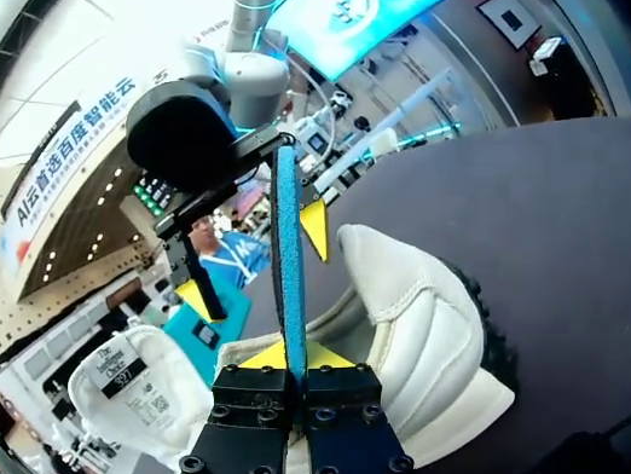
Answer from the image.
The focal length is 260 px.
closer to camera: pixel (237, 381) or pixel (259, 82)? pixel (237, 381)
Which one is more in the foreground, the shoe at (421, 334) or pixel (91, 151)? shoe at (421, 334)
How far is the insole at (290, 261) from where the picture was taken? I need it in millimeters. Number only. 88
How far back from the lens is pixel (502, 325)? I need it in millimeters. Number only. 128
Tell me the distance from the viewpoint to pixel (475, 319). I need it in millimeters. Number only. 94
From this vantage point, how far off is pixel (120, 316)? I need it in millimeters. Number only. 4499
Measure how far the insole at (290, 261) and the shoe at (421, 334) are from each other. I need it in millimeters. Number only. 57
